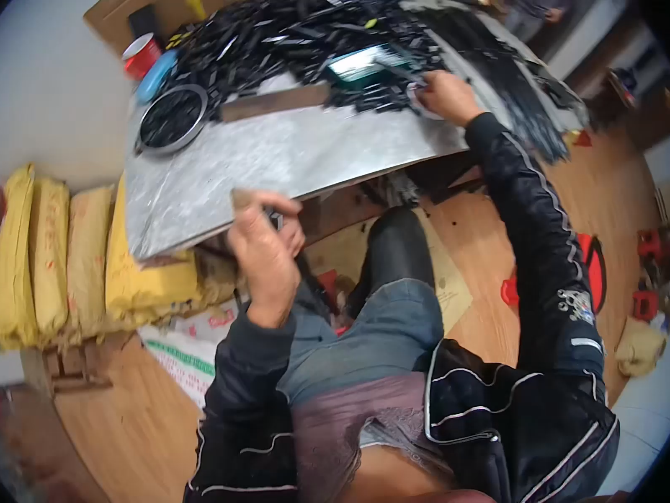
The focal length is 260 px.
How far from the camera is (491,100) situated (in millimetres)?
407

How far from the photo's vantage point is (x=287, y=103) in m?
0.364

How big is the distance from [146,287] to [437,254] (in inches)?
49.09

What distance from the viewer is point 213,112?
1.146 feet

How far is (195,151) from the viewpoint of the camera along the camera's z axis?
350 mm

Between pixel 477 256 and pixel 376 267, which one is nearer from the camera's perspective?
pixel 376 267

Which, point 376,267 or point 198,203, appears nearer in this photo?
point 198,203

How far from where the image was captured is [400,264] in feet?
1.746

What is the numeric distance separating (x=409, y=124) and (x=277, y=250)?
313 mm

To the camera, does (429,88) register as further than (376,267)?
No

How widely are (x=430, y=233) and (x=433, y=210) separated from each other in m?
0.115

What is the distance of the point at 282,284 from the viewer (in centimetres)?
23.6

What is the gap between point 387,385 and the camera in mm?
271

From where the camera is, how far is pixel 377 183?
1.211m

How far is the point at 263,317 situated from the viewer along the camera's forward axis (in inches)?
9.52

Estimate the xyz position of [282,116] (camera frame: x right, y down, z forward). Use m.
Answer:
(-0.081, -0.216, 0.366)

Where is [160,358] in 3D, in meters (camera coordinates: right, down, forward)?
(-0.887, 0.554, 1.018)

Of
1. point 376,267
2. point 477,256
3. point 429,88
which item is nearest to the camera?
point 429,88

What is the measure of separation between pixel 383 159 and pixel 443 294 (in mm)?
939

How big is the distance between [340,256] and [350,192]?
0.296 meters

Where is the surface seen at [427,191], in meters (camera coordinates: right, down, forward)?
(0.424, -0.271, 1.103)

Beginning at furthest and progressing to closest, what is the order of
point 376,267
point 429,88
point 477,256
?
point 477,256
point 376,267
point 429,88

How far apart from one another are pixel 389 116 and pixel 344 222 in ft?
2.525
